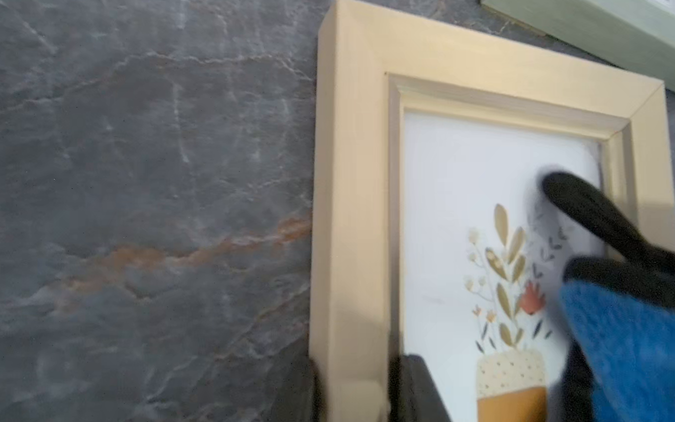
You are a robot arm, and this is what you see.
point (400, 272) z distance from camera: 10.4 cm
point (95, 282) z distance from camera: 8.8 cm
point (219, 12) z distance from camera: 9.9 cm
